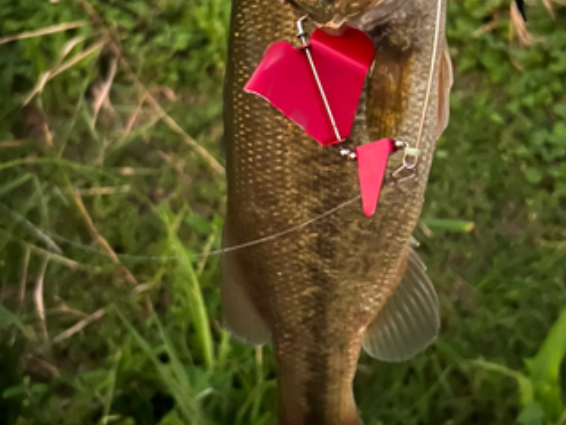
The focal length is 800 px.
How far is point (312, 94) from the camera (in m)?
0.29
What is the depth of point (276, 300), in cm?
36.1
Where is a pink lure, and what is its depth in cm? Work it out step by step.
Position in the image: (303, 86)
Edge pixels: (246, 90), (375, 52)
Size in the image = sqrt((375 - 246)^2 + (90 - 52)^2) = 134 px
Physical size: about 5.0 cm
Distance = focal length * physical size / size in the image = 800 * 5.0 / 134 = 29.9 cm
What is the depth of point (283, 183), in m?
0.34
